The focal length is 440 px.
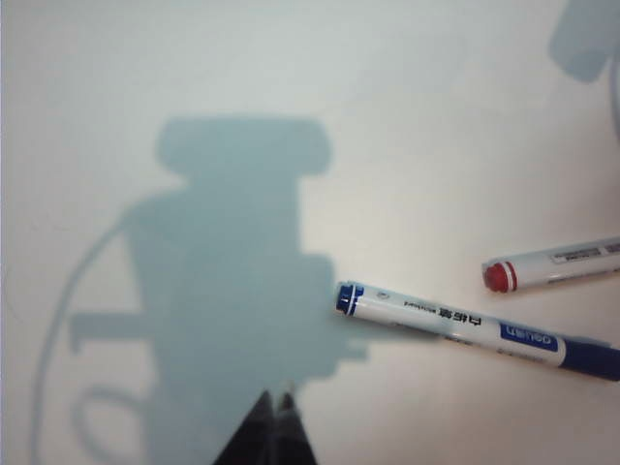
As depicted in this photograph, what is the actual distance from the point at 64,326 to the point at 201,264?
0.260 feet

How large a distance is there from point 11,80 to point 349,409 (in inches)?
9.67

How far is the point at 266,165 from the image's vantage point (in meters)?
0.23

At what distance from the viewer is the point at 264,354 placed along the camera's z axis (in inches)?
9.08

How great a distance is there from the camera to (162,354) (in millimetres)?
231

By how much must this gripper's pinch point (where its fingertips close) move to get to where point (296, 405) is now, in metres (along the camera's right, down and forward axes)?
(-0.002, 0.052, 0.136)

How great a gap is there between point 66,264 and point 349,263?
14.8cm

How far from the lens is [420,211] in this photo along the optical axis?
8.96 inches

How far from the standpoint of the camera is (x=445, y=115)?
22.6cm

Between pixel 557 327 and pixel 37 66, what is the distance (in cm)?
30.1

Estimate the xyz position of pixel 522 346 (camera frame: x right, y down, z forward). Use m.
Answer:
(0.099, 0.054, 0.213)

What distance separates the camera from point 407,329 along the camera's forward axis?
229mm

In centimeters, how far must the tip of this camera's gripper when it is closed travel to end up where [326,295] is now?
13.5

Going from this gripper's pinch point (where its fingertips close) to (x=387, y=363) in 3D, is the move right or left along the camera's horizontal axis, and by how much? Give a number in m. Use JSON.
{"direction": "right", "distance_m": 0.046}

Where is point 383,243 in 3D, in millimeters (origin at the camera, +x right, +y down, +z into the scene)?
(34, 5, 228)

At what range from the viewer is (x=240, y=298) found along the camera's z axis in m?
0.23

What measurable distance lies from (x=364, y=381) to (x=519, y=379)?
8.0cm

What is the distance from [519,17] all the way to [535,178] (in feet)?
0.27

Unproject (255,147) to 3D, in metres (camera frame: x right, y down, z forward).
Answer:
(-0.033, -0.045, 0.228)

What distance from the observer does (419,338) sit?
22.9 cm

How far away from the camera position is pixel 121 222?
23.0cm

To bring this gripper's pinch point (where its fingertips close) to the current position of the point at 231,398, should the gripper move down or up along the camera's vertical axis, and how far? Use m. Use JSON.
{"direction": "down", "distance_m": 0.049}
